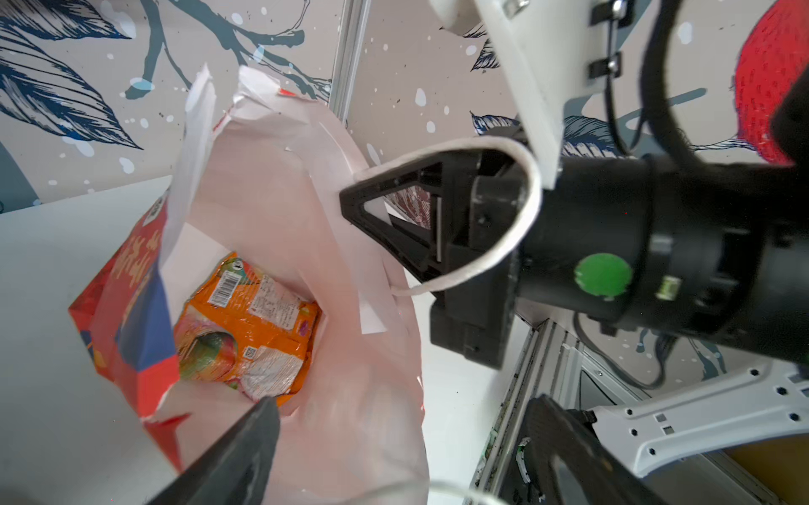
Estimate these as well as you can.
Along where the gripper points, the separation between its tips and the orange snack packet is 15 cm.
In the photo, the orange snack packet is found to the left of the gripper.
